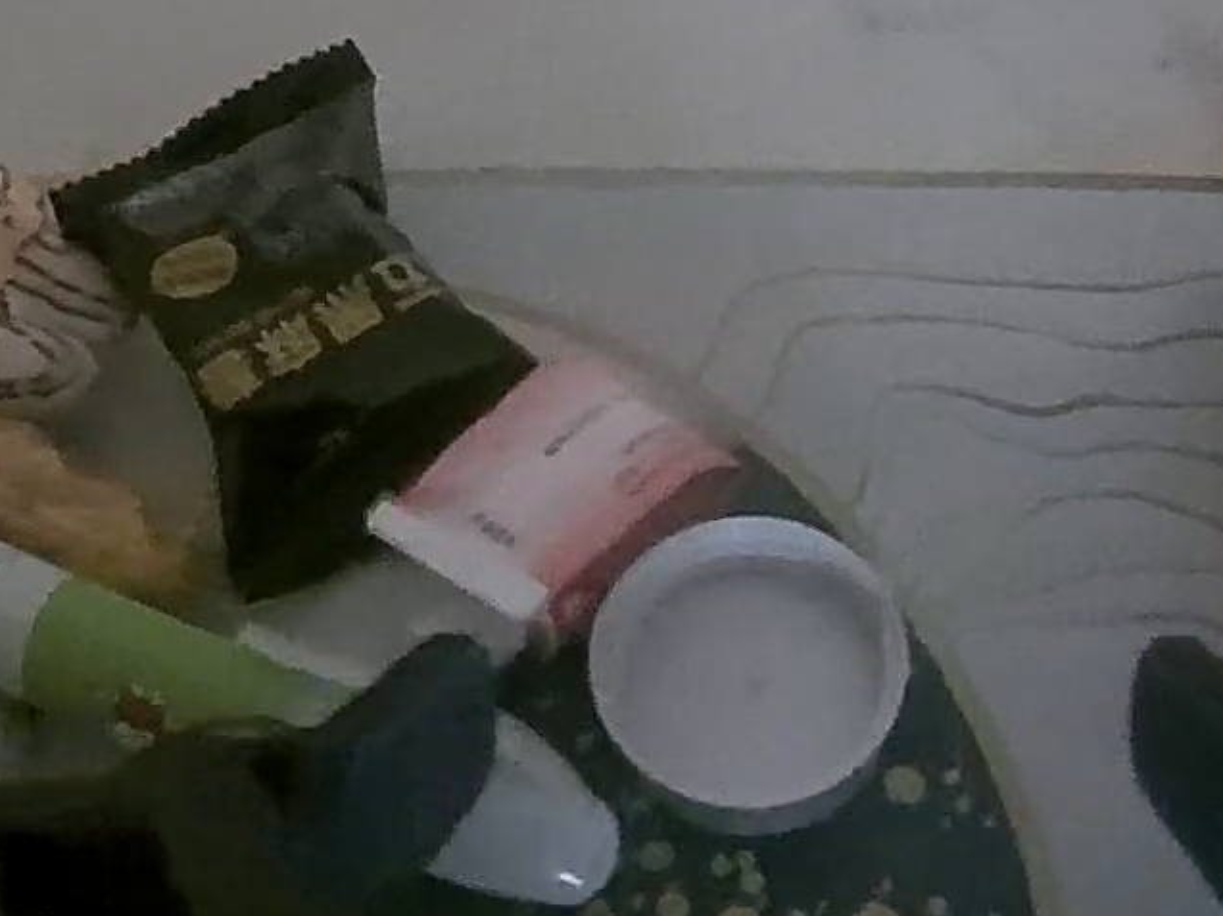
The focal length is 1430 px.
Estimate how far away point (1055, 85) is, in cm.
25.8
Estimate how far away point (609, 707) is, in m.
0.171
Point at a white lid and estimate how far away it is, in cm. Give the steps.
Position in the image: (745, 680)
Endpoints: (641, 559), (861, 779)
Size in the image = √((861 - 641)² + (779 - 559)²) = 311 px
True size ≈ 4.0 cm
Distance = focal length · true size / size in the image = 1430 · 4.0 / 311 = 18.4 cm
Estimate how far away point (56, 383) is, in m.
0.186
